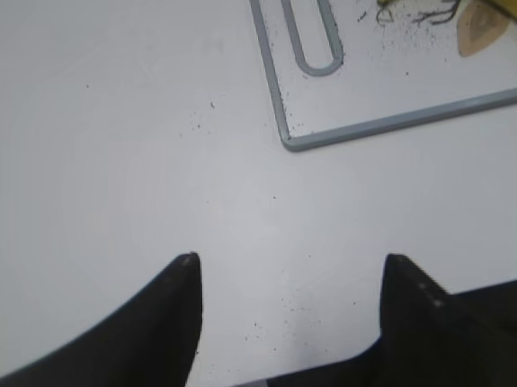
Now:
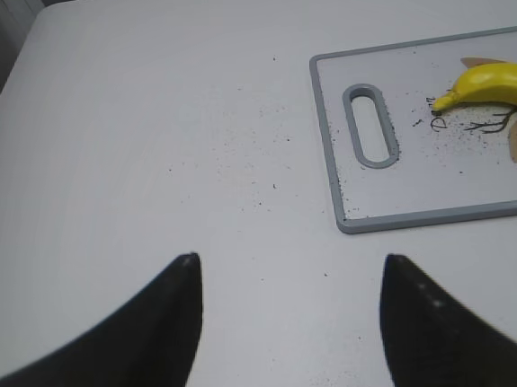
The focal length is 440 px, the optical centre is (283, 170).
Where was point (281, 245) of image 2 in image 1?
[225, 170]
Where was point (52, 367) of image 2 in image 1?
on the gripper
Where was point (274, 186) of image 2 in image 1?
[212, 105]
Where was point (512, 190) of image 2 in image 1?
[458, 89]
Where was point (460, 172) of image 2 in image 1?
[407, 73]
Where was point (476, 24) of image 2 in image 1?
out of view
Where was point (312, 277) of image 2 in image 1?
[260, 200]
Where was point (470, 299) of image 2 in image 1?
[415, 207]
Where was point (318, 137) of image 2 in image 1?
[255, 42]
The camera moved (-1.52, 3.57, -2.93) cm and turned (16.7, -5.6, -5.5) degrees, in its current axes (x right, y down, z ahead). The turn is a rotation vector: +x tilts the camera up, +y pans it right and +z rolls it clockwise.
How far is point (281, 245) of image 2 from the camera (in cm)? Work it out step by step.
Same point in image 1: (225, 170)
Lens distortion: small
Without the rotation = (225, 170) rotated by (-16.7, 5.6, 5.5) degrees = (261, 298)
Parallax in y = 298 − 245 = 53 px
Pixels from centre = 298 − 170 = 128 px
Depth = (focal length × move down − pixels from centre × move ahead) ÷ parallax = (440 × 3.57 − 128 × (-2.93)) ÷ 53 = (1570.8 − (-375.04)) ÷ 53 = 1945.84 ÷ 53 = 36.7 cm
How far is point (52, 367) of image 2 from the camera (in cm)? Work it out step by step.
Same point in image 1: it moves with the camera, so can't triangulate
Depth by eye ≈ 6.8 cm
